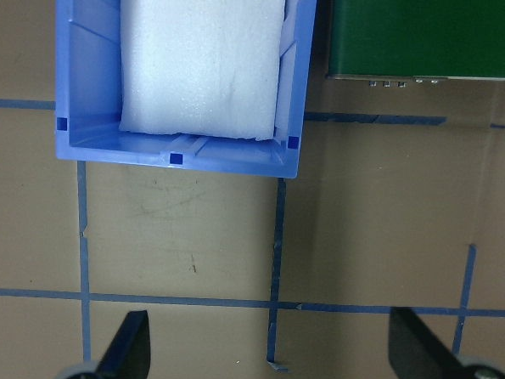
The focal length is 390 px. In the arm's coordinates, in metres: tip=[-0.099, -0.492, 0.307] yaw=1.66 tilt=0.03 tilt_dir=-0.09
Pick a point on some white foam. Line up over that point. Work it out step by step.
White foam: pixel (200, 32)
Where the gripper would land: (249, 188)
Gap right in the image ≈ -0.048 m
Gap up in the image ≈ 0.170 m
Image right, in the arm's axes = (cos(yaw), sin(yaw)) = (cos(1.66), sin(1.66)) = (-0.089, 0.996)
Image up, in the arm's axes = (-sin(yaw), cos(yaw)) = (-0.996, -0.089)
Move = gap right × image right + gap up × image up = -0.048 × (-0.089, 0.996) + 0.170 × (-0.996, -0.089) = (-0.165, -0.063) m
Target = tip + move = (-0.099, -0.492) + (-0.165, -0.063) = (-0.264, -0.555) m
Distance to move = √((-0.165)² + (-0.063)²) = 0.177 m
Lined up before the move (within 0.02 m)? 0.177 ≥ 0.02, so no
